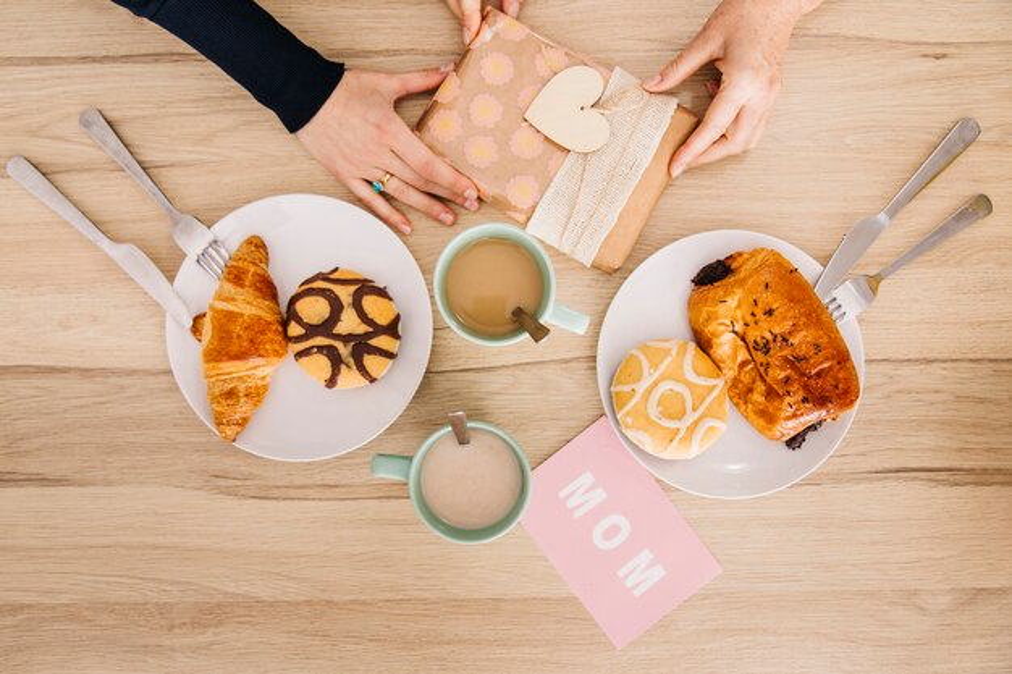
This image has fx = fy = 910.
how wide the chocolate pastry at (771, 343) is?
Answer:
Approx. 8.6 cm.
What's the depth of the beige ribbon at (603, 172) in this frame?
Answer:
Approx. 69.4 cm.
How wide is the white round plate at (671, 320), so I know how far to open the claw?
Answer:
Approx. 19.8 cm.
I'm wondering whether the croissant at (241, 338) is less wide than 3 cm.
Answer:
No.
